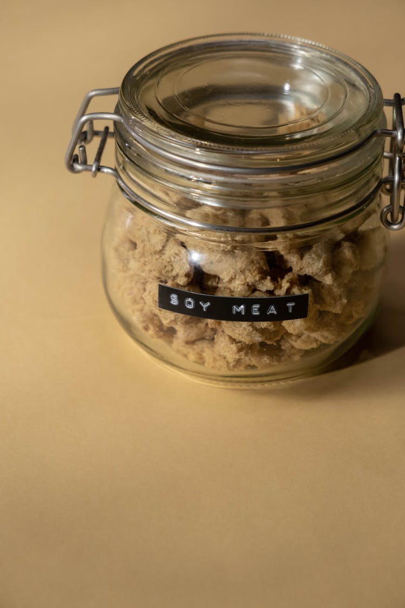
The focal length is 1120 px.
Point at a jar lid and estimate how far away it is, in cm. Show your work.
Location: (251, 100)
Edge pixels: (120, 94), (382, 105)
Span in pixels = sqrt((382 - 120)^2 + (105 - 94)^2) = 262 px
Real span ≈ 9.7 cm
Depth = focal length * real span / span in pixels = 1120 * 9.7 / 262 = 41.5 cm
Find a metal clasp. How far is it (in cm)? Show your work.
Location: (89, 135)
Edge pixels: (81, 172), (100, 89)
Span in pixels = sqrt((100 - 81)^2 + (172 - 89)^2) = 85 px
Real span ≈ 3.2 cm
Depth = focal length * real span / span in pixels = 1120 * 3.2 / 85 = 42.2 cm
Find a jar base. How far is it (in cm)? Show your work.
Location: (269, 378)
Edge pixels: (154, 363), (356, 358)
Span in pixels = sqrt((356 - 154)^2 + (363 - 358)^2) = 202 px
Real span ≈ 7.8 cm
Depth = focal length * real span / span in pixels = 1120 * 7.8 / 202 = 43.2 cm
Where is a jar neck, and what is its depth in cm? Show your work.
Location: (248, 186)
Edge pixels: (121, 179), (377, 188)
Span in pixels = sqrt((377 - 121)^2 + (188 - 179)^2) = 256 px
Real span ≈ 8.9 cm
Depth = focal length * real span / span in pixels = 1120 * 8.9 / 256 = 38.9 cm
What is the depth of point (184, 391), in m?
0.435
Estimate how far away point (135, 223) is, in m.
0.414
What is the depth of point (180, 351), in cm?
41.8
